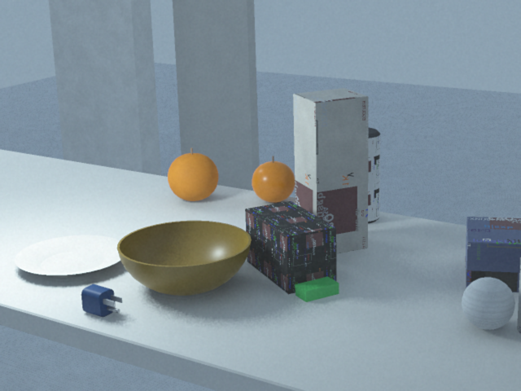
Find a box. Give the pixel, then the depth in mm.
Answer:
(334, 161), 1244 mm

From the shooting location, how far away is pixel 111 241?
1316 mm

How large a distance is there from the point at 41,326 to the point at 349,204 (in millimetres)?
427

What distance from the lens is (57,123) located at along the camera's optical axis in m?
5.304

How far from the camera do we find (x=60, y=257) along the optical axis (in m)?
1.290

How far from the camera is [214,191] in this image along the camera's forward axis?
1577mm

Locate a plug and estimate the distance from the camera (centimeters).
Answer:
[99,300], 110.1 centimeters

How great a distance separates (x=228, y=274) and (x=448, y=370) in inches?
11.82

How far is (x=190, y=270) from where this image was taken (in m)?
1.107

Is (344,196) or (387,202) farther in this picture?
(387,202)

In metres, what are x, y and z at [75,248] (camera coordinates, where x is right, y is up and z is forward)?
(-0.254, -0.073, 1.316)

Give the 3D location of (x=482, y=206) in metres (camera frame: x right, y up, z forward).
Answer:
(0.853, -0.042, 3.686)

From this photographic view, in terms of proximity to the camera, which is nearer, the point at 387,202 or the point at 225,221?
the point at 225,221

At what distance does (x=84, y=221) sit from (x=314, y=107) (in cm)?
43.5

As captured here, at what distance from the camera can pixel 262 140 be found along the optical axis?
4789 mm

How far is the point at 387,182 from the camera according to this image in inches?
158.43

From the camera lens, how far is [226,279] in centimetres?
115.1

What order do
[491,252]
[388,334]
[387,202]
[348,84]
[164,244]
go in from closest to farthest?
[388,334]
[491,252]
[164,244]
[387,202]
[348,84]

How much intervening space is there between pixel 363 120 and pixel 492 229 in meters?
0.217
